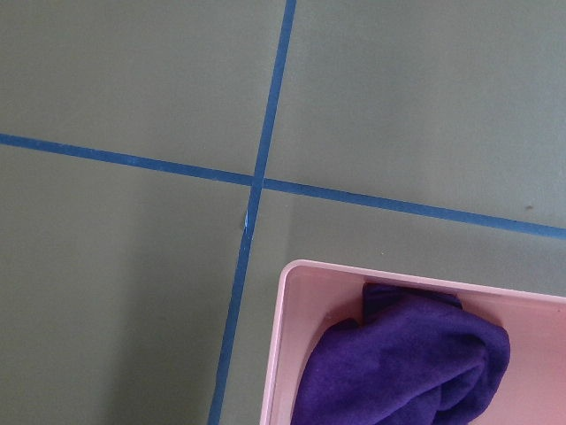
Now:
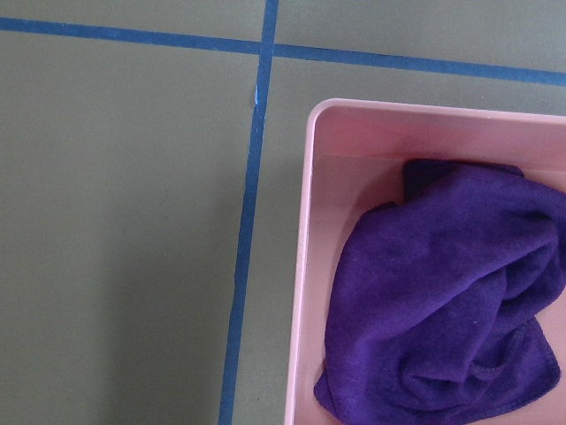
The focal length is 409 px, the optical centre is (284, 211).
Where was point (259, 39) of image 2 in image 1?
[252, 173]
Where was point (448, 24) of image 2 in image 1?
[407, 171]
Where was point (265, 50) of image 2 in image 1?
[256, 183]
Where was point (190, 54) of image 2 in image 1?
[194, 182]
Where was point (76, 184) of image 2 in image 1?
[89, 284]
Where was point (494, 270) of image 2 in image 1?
[429, 389]
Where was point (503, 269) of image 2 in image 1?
[438, 387]
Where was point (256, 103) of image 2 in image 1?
[246, 226]
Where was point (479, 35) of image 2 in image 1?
[431, 182]
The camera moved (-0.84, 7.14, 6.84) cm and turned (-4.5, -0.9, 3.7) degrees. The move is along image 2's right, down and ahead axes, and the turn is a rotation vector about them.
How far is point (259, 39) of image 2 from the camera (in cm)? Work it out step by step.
Match in image 1: (252, 173)
Lens distortion: small
With the camera's turn undone = (252, 173) rotated by (4.5, 0.9, -3.7) degrees = (255, 142)
Parallax in y = 142 - 39 = 103 px
Pixels from centre = 142 - 211 = -69 px
Depth = (focal length * move down - pixels from centre * move ahead) / parallax = (409 * 7.14 - (-69) * 6.84) / 103 = (2920.26 - (-471.96)) / 103 = 3392.22 / 103 = 32.9 cm
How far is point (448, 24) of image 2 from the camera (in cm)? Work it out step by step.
Match in image 1: (407, 171)
Lens distortion: small
With the camera's turn undone = (407, 171) rotated by (4.5, 0.9, -3.7) degrees = (412, 130)
Parallax in y = 130 - 24 = 106 px
Pixels from centre = 130 - 211 = -81 px
Depth = (focal length * move down - pixels from centre * move ahead) / parallax = (409 * 7.14 - (-81) * 6.84) / 106 = (2920.26 - (-554.04)) / 106 = 3474.3 / 106 = 32.8 cm
